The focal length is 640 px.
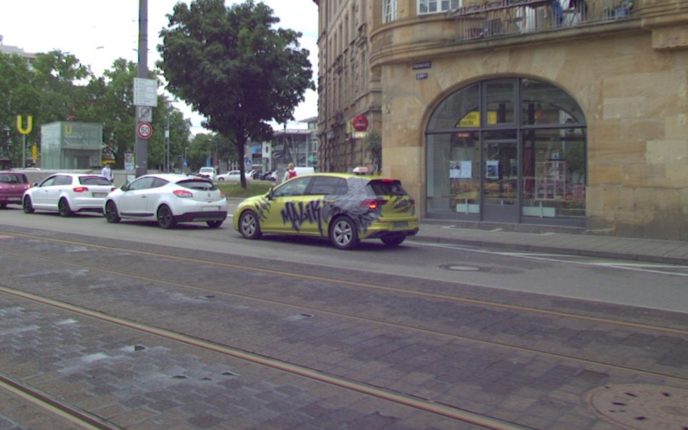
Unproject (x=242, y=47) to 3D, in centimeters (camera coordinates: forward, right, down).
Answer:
(3259, -526, -845)

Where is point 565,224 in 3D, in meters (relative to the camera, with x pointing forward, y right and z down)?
(15.80, 5.20, 0.18)

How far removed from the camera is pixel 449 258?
11389 millimetres

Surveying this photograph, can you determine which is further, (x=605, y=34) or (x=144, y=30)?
(x=144, y=30)

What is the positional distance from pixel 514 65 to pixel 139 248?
10.0 m

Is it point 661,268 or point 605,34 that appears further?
point 605,34

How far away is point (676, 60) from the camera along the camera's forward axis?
548 inches

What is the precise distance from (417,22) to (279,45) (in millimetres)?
19222

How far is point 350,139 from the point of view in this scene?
120 ft

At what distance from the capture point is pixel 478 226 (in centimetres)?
1676

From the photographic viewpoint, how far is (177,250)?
10904 millimetres

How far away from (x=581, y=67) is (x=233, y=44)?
24124mm

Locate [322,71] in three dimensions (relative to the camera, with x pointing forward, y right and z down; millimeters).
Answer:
(50080, -1728, -11002)

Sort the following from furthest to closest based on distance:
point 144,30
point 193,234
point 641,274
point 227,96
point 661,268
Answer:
1. point 227,96
2. point 144,30
3. point 193,234
4. point 661,268
5. point 641,274

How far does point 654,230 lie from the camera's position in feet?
47.3

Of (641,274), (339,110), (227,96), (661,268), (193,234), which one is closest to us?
(641,274)

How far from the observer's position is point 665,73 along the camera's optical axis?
1411 cm

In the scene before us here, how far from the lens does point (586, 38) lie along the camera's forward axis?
1496cm

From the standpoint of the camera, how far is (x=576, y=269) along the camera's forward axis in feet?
33.7

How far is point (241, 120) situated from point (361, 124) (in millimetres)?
7375

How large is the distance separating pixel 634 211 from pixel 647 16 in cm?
405

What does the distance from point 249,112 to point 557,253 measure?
24.6 metres

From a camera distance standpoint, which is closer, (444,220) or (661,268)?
(661,268)
